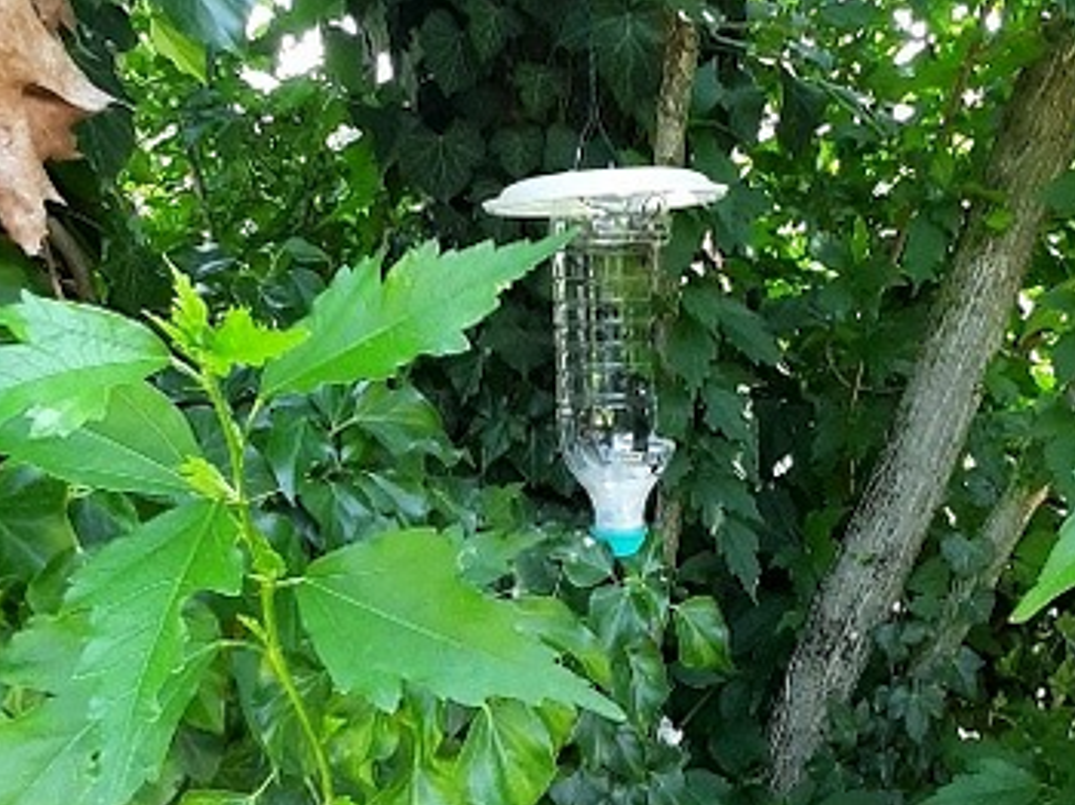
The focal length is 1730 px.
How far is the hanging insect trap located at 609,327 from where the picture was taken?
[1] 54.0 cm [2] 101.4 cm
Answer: [2]
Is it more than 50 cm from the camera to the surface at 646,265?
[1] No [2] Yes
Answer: [2]
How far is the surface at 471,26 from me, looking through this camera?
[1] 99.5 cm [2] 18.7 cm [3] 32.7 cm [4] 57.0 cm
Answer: [1]
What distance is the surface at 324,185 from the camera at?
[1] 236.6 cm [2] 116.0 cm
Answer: [2]
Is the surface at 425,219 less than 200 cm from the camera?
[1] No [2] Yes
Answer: [2]
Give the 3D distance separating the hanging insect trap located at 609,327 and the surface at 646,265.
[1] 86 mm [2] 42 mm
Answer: [2]
